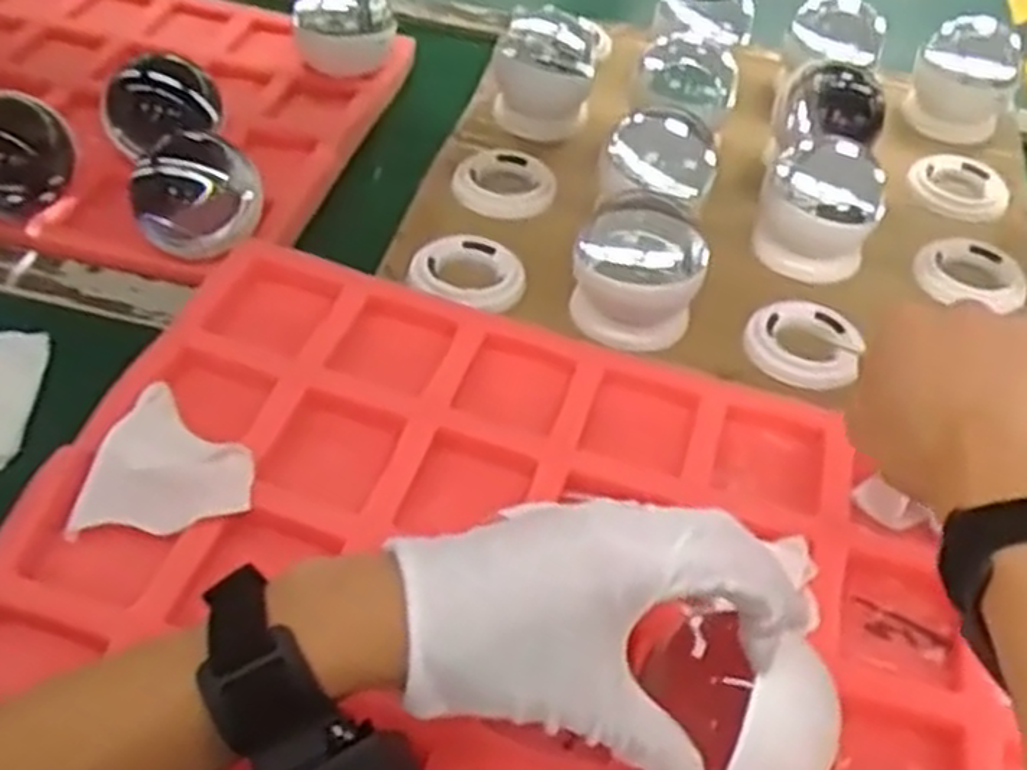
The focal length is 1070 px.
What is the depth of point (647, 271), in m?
0.60
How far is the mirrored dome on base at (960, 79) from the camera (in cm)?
82.2
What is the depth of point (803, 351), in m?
0.64
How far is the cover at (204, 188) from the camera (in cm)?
62.4
